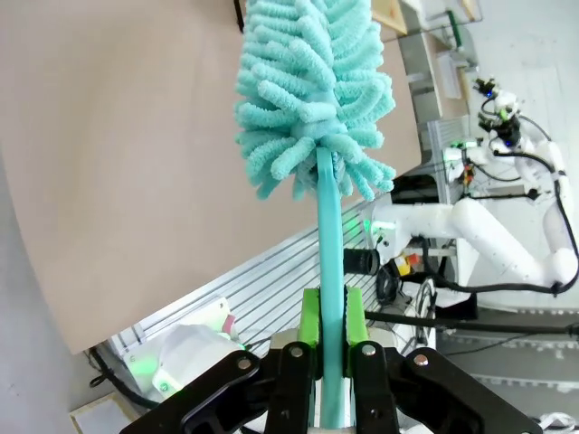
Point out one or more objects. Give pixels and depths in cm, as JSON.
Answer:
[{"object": "fluffy duster", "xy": [312, 90], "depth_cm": 13.7}]

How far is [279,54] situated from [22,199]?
32.2cm

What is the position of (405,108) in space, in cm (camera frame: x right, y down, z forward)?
(40.0, -39.2, 104.4)

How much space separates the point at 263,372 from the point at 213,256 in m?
0.39

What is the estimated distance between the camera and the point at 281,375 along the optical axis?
9.0 centimetres

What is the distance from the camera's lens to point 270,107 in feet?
0.47

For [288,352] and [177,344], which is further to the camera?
[177,344]

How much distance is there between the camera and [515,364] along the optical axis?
2.39m

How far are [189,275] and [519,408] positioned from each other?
2931 mm

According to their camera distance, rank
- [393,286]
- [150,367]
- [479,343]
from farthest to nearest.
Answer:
[479,343]
[393,286]
[150,367]

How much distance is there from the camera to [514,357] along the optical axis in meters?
2.48

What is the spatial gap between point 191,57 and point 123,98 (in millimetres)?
131

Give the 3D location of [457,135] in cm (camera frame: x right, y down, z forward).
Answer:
(126.7, -66.0, 221.4)

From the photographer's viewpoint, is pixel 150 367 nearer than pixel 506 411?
No

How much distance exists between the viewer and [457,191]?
216.2cm

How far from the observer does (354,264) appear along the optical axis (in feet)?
3.10

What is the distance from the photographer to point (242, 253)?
1.692ft

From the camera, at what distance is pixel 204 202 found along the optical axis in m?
0.46
